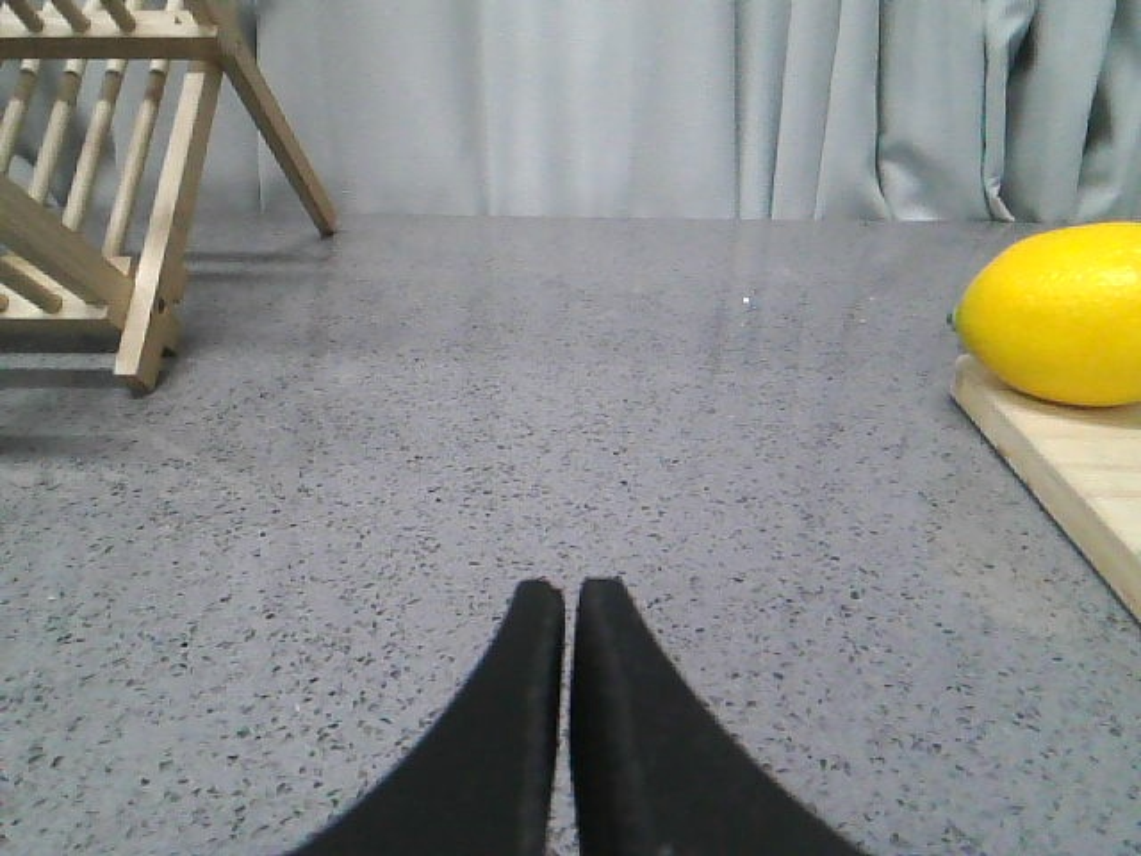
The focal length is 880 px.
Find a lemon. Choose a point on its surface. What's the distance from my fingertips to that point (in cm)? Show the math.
Where the fingertips would meet: at (568, 642), depth: about 11.6 cm
Lemon: at (1047, 316), depth: about 30.9 cm
Forward = object depth - fingertip depth = 30.9 - 11.6 = 19.3 cm
Right of the fingertips: about 16.6 cm
Down from the fingertips: about -5.9 cm
Distance = sqrt(forward^2 + right^2 + down^2) = sqrt(19.3^2 + 16.6^2 + (-5.9)^2) = 26.1 cm
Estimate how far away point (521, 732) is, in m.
0.08
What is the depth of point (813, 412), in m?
0.37
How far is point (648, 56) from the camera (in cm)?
64.1
